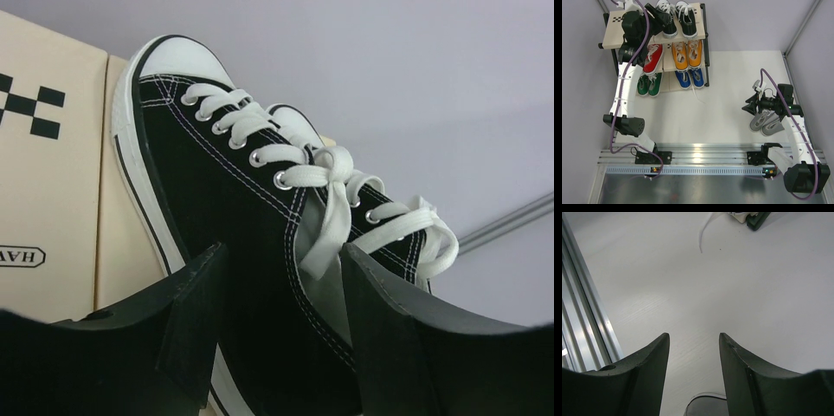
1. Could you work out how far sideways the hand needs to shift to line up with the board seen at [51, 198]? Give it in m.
left: 0.113 m
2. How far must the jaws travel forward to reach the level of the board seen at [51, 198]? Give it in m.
0.026 m
